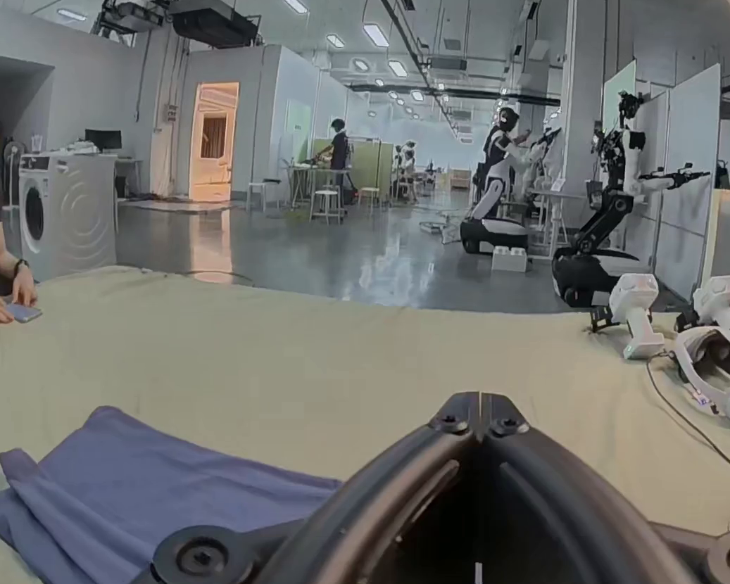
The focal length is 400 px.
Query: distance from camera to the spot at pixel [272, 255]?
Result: about 149.9 inches
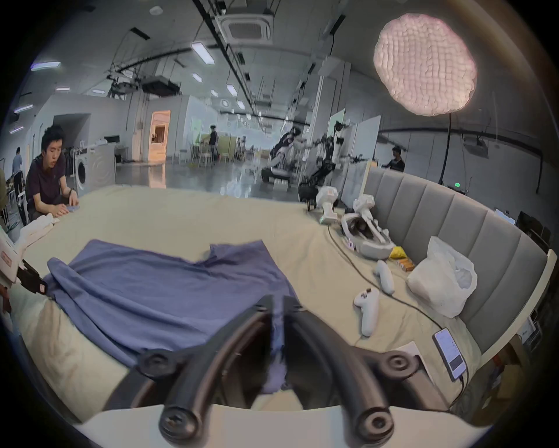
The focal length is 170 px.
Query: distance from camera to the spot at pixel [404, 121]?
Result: about 200.0 inches
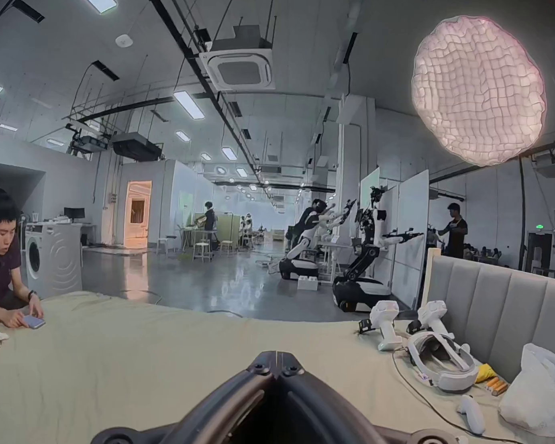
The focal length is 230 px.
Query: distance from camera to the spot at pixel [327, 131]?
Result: about 267.8 inches
